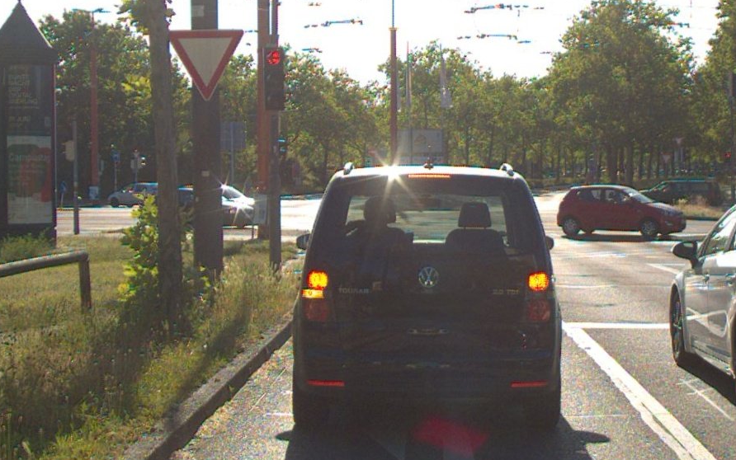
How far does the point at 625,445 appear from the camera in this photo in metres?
7.88

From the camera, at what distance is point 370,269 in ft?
26.3

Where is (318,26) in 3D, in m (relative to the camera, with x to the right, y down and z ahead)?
(-1.23, -4.85, 33.22)

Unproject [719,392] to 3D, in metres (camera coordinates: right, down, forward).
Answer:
(2.65, 1.18, 9.97)

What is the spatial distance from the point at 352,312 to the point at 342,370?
345mm

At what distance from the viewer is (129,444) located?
724cm

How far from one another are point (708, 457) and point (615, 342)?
5.49 metres

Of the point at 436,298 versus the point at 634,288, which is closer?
the point at 436,298

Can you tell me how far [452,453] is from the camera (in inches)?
302

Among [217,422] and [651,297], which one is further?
[651,297]

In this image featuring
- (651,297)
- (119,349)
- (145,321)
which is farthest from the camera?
(651,297)

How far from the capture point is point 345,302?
316 inches

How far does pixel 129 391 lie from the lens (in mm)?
8641

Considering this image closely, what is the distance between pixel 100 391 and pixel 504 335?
2.64m

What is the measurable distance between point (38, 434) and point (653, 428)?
12.5 feet

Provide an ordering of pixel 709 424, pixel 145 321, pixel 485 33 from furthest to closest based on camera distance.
pixel 485 33 → pixel 145 321 → pixel 709 424

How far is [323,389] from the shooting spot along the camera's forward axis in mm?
7994

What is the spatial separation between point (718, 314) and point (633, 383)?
0.83 metres

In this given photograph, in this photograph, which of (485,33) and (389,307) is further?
(485,33)

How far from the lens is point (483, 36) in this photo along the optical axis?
36.7 m

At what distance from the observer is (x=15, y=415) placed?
748cm

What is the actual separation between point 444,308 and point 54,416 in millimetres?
2336

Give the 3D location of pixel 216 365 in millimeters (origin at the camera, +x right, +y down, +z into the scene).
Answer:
(-1154, 988, 10303)
